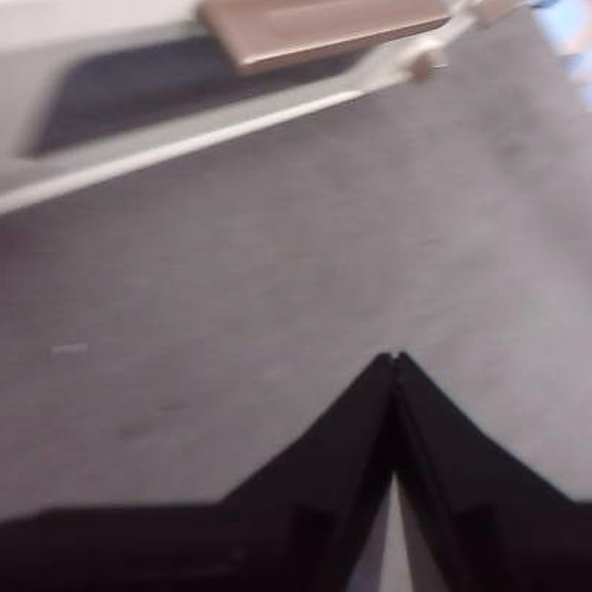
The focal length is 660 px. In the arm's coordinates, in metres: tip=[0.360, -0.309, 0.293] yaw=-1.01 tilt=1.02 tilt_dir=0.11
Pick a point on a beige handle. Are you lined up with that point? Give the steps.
Beige handle: at (268, 34)
Going straight down, the gripper lands at: (69, 539)
Offset right in the image ≈ -0.006 m (measured in the arm's xy plane; from this camera angle, the point appears right of the landing spot)
Offset up in the image ≈ 0.154 m
Image right, in the arm's axes = (cos(yaw), sin(yaw)) = (cos(-1.01), sin(-1.01)) = (0.532, -0.847)
Image up, in the arm's axes = (-sin(yaw), cos(yaw)) = (0.847, 0.532)
Move = offset right · image right + offset up · image up = -0.006 · (0.532, -0.847) + 0.154 · (0.847, 0.532) = (0.127, 0.087) m
Goal = tip + move = (0.360, -0.309) + (0.127, 0.087) = (0.487, -0.222) m
Distance to move = √(0.127² + 0.087²) = 0.154 m
Lined up (within 0.02 m)? 0.154 ≥ 0.02, so no
